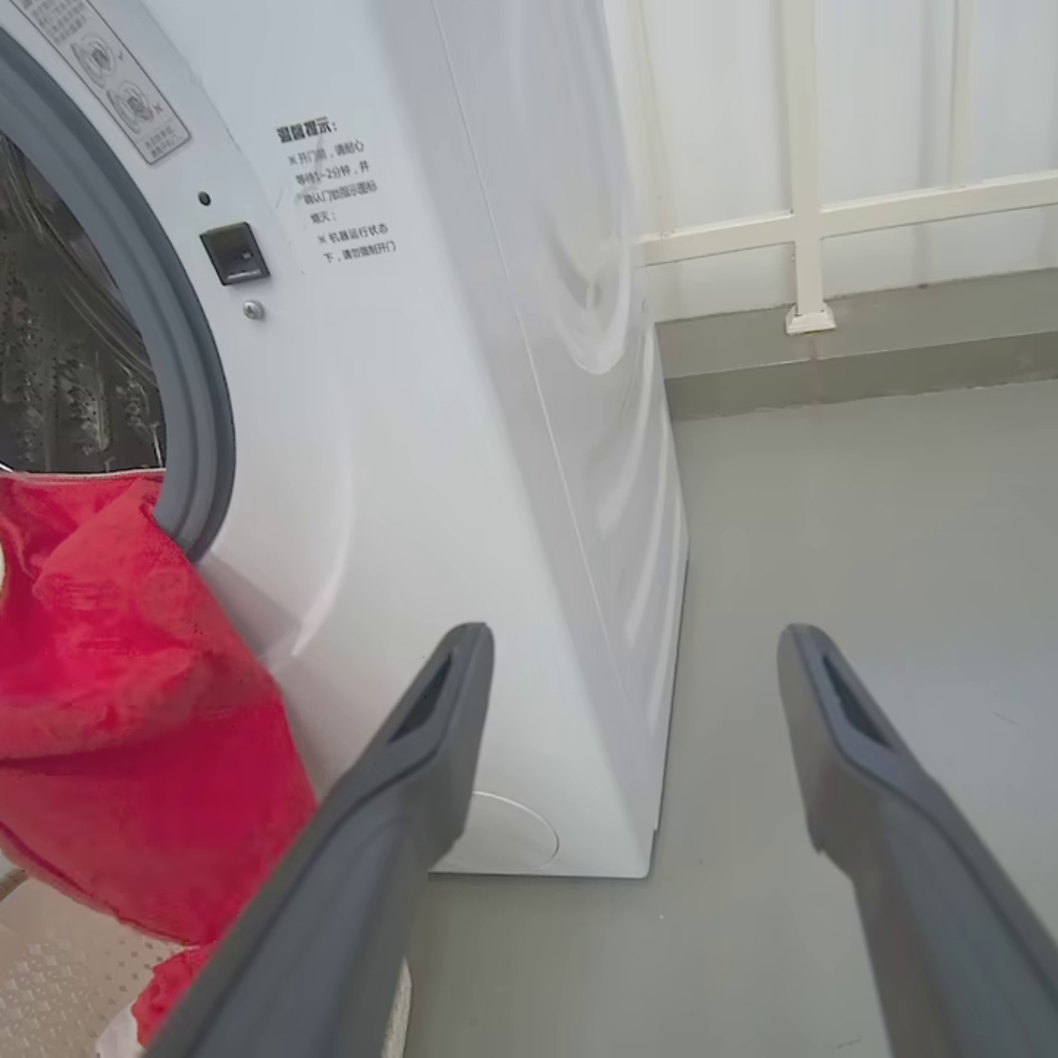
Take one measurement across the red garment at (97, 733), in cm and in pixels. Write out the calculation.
True size ~ 17.0 cm
Endpoints: (48, 881), (164, 534)
Apparent size = sqrt((164 - 48)**2 + (881 - 534)**2) = 366 px
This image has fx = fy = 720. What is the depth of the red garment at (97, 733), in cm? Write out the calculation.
Depth = focal length * true size / apparent size = 720 * 17.0 / 366 = 33.4 cm
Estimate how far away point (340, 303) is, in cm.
25.8
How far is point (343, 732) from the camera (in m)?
0.414
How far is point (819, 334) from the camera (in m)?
0.960
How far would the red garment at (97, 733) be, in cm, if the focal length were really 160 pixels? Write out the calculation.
Depth = focal length * true size / apparent size = 160 * 17.0 / 366 = 7.4 cm
